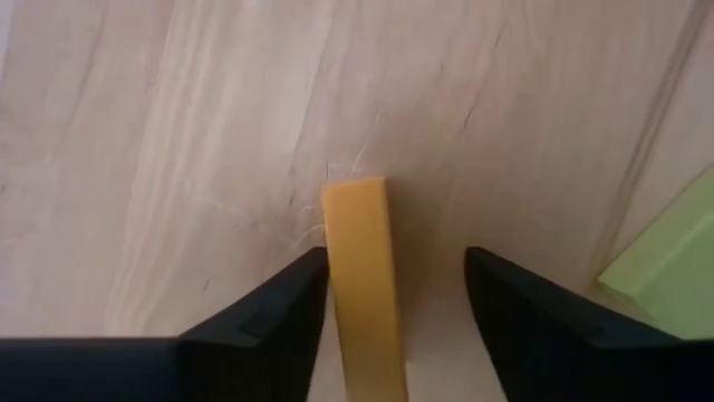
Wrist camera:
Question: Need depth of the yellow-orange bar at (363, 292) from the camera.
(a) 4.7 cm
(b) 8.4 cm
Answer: b

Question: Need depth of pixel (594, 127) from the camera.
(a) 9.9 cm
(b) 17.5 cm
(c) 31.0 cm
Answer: a

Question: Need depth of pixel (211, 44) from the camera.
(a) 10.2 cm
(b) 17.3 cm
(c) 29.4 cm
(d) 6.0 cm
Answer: a

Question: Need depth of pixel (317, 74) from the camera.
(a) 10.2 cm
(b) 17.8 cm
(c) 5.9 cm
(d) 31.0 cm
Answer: a

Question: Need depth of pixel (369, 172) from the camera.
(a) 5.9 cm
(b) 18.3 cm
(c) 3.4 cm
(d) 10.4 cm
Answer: d

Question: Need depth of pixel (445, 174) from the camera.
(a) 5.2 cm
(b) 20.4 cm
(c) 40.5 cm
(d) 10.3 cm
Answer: d

